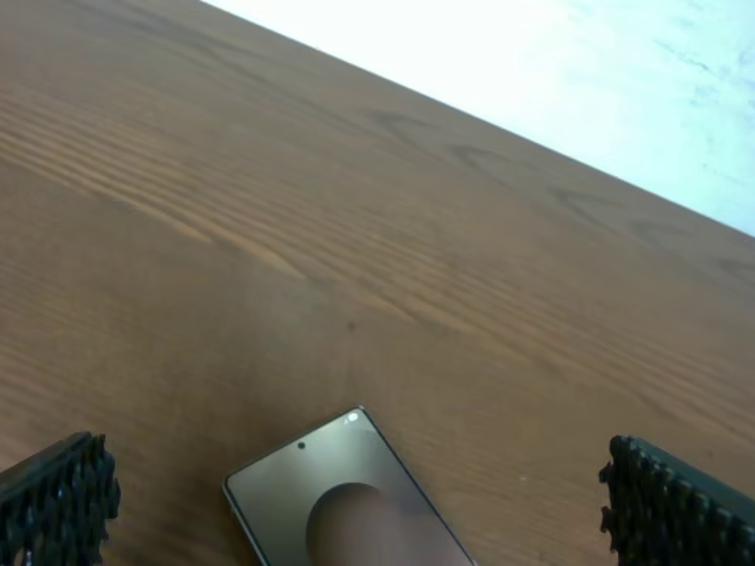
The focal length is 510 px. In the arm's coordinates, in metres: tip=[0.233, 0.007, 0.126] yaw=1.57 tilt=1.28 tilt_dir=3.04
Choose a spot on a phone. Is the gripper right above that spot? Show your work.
Phone: at (332, 508)
Spot straight below the gripper: below the image
Gap right in the image ~ 0.030 m
Gap up in the image ~ 0.046 m
Image right, in the arm's axes = (cos(yaw), sin(yaw)) = (cos(1.57), sin(1.57)) = (0.001, 1.000)
Image up, in the arm's axes = (-sin(yaw), cos(yaw)) = (-1.000, 0.001)
Move = gap right * image right + gap up * image up = 0.030 * (0.001, 1.000) + 0.046 * (-1.000, 0.001) = (-0.046, 0.030) m
Goal = tip + move = (0.233, 0.007) + (-0.046, 0.030) = (0.187, 0.037) m
Length of the move = sqrt((-0.046)**2 + 0.030**2) = 0.055 m
Lined up (within 0.02 m)? 0.055 >= 0.02, so no
